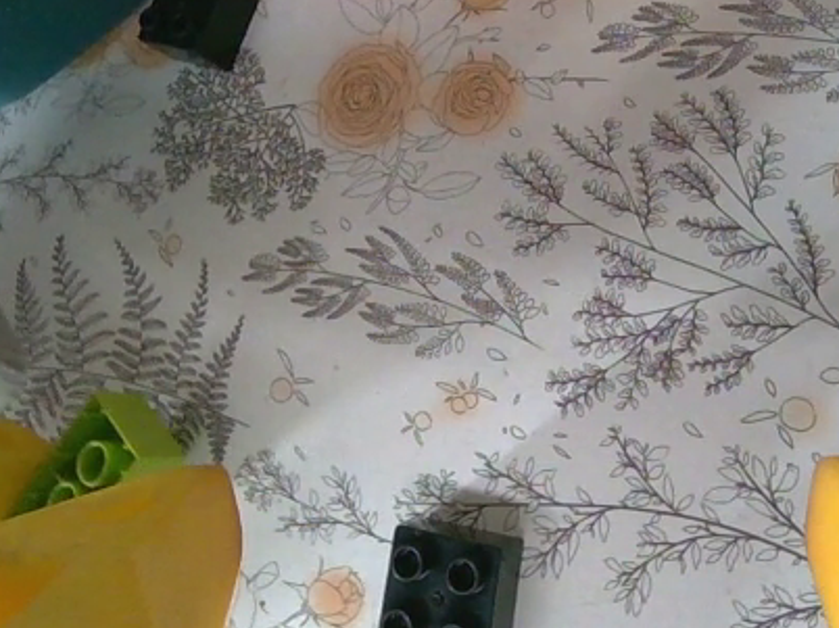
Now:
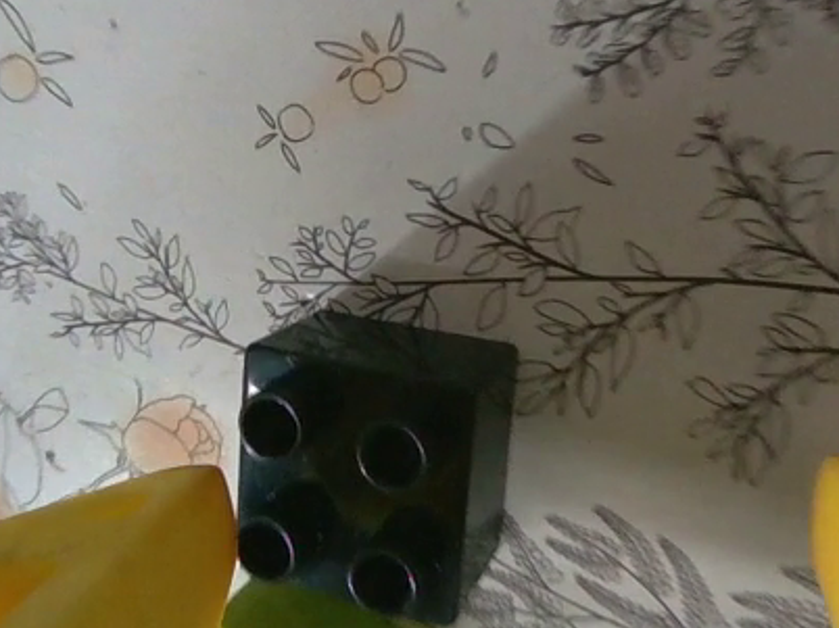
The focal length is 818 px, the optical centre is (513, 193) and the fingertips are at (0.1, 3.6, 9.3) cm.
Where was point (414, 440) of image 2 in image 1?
[473, 568]
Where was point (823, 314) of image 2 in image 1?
[665, 525]
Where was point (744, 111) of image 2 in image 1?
[628, 426]
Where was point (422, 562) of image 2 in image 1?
out of view
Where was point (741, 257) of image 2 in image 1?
[628, 496]
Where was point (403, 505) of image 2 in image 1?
[465, 608]
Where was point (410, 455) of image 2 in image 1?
[471, 576]
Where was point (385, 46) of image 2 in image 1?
[468, 387]
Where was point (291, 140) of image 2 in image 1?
[419, 429]
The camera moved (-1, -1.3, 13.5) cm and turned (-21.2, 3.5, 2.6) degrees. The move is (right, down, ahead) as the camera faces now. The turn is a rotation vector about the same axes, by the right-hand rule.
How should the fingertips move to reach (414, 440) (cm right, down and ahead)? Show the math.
In image 1: (473, 568)
Lens distortion: small
With the camera's turn undone = (473, 568) rotated by (21.2, -3.5, -2.6) degrees = (437, 245)
Disparity in y = 245 − 440 = -195 px
Pixels from centre = 245 − 193 = 52 px
Depth = (focal length × move down − pixels from centre × move ahead) ÷ disparity = (818 × (-1.3) − 52 × 13.5) ÷ (-195) = (-1063.4 − 702) ÷ (-195) = -1765.4 ÷ (-195) = 9.1 cm
Right of the camera = (x − centre x) × depth ÷ focal length = (414 − 513) × 9.1 ÷ 818 = -1.1 cm
Down from the camera = (y − centre y) × depth ÷ focal length = (440 − 193) × 9.1 ÷ 818 = 2.7 cm
From the fingertips = (right, down, depth) − fingertips = (-1.1, 2.7, 9.1) − (0.1, 3.6, 9.3) = (-1.2, -0.9, -0.2) cm
Between the fingers? yes
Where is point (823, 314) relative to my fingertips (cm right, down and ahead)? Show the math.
In image 1: (665, 525)
Lens distortion: small
With the camera's turn undone = (665, 525) rotated by (21.2, -3.5, -2.6) degrees = (611, 199)
Disparity in x = 611 − 823 = -212 px
Pixels from centre = 611 − 513 = 98 px
Depth = (focal length × move right − pixels from centre × move ahead) ÷ disparity = (818 × (-1) − 98 × 13.5) ÷ (-212) = (-818 − 1323) ÷ (-212) = -2141 ÷ (-212) = 10.1 cm
Right of the camera = (x − centre x) × depth ÷ focal length = (823 − 513) × 10.1 ÷ 818 = 3.8 cm
Down from the camera = (y − centre y) × depth ÷ focal length = (314 − 193) × 10.1 ÷ 818 = 1.5 cm
From the fingertips = (right, down, depth) − fingertips = (3.8, 1.5, 10.1) − (0.1, 3.6, 9.3) = (3.7, -2.1, 0.8) cm
Between the fingers? no
